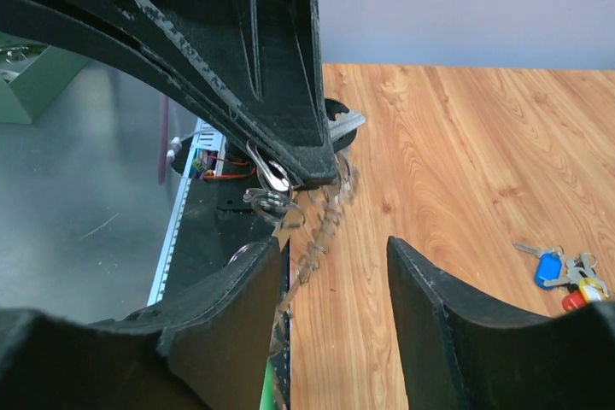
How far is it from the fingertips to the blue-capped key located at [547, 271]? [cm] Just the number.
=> 33.9
